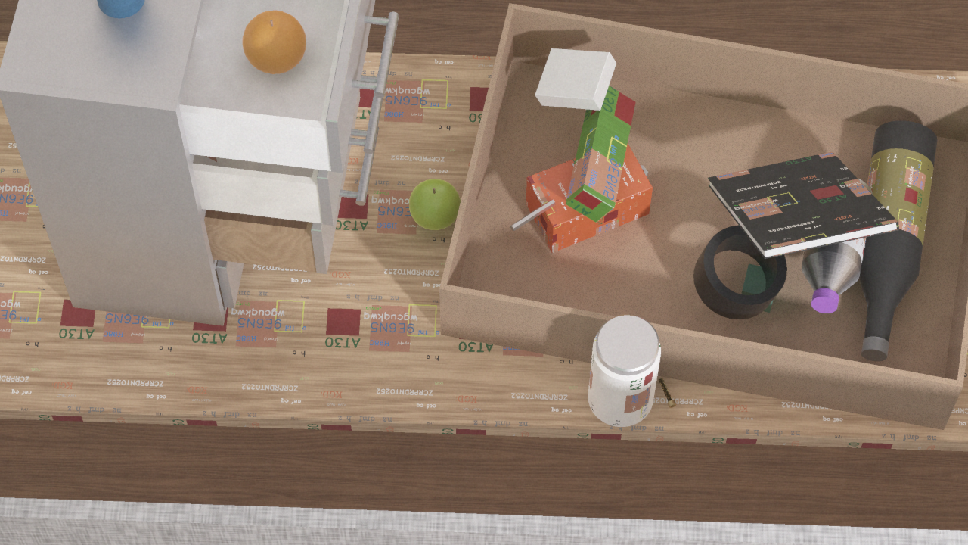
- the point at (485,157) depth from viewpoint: 2.82 meters.
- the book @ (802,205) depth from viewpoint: 2.65 meters.
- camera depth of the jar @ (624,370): 2.56 meters.
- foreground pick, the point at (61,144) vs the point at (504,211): The point at (61,144).
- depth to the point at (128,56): 2.35 meters.
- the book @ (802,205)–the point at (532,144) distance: 0.39 meters.
